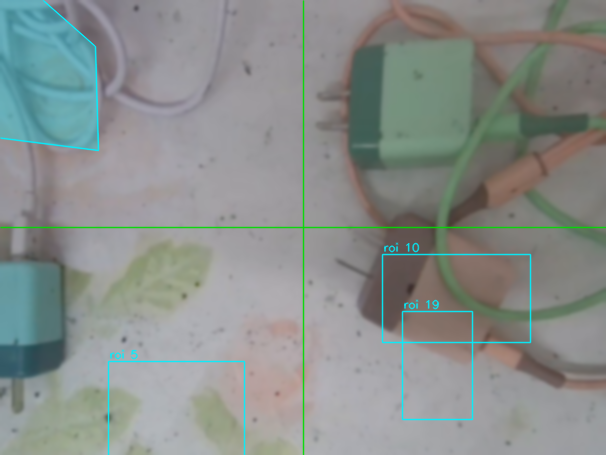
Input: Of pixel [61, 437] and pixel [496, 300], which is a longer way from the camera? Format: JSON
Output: {"answer": "pixel [61, 437]"}
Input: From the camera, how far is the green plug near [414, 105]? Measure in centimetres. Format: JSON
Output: {"answer_cm": 18.6}
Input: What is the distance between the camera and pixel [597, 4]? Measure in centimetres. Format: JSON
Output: {"answer_cm": 21.6}
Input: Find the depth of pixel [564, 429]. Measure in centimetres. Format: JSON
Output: {"answer_cm": 20.0}
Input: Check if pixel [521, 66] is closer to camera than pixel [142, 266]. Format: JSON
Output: {"answer": true}
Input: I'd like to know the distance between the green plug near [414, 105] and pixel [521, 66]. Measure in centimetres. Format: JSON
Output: {"answer_cm": 3.7}
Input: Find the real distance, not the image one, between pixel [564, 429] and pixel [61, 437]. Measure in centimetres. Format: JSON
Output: {"answer_cm": 21.8}
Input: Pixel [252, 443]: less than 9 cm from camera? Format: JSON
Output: {"answer": false}
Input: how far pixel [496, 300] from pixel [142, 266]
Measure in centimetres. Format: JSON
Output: {"answer_cm": 14.8}
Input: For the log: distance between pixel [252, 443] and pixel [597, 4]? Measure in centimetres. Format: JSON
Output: {"answer_cm": 22.5}
